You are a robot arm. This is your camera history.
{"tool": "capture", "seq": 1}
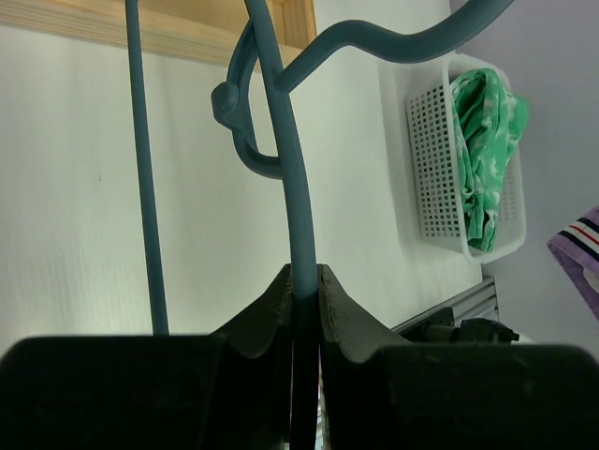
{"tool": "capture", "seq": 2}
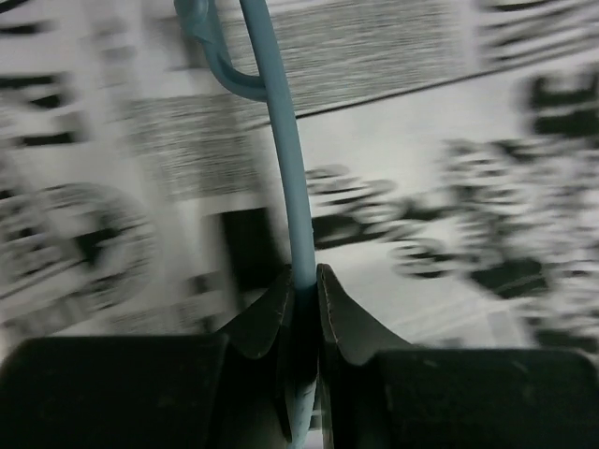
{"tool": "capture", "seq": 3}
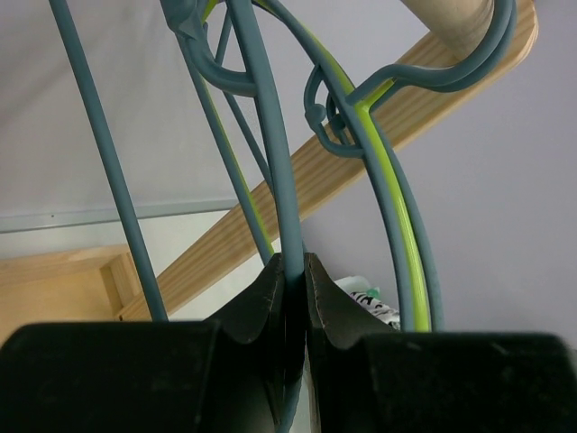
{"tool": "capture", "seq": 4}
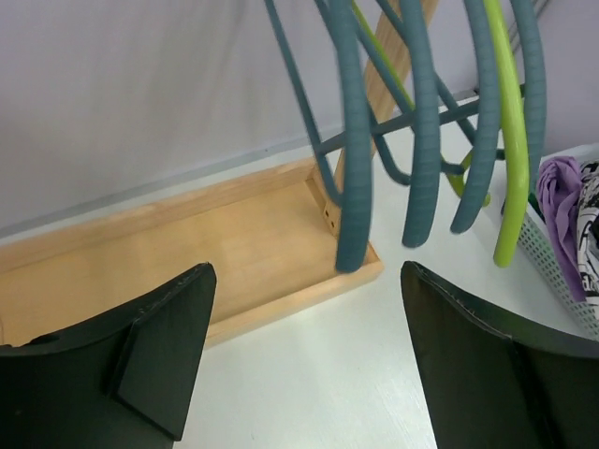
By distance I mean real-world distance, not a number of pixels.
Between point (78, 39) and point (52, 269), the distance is 0.341m.
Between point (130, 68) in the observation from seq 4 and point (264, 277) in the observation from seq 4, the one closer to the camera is point (130, 68) in the observation from seq 4.
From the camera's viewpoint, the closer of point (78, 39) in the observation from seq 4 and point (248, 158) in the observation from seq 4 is point (78, 39) in the observation from seq 4.
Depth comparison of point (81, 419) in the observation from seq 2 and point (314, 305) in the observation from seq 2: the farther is point (314, 305) in the observation from seq 2.
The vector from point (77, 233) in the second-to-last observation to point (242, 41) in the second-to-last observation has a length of 0.571m.
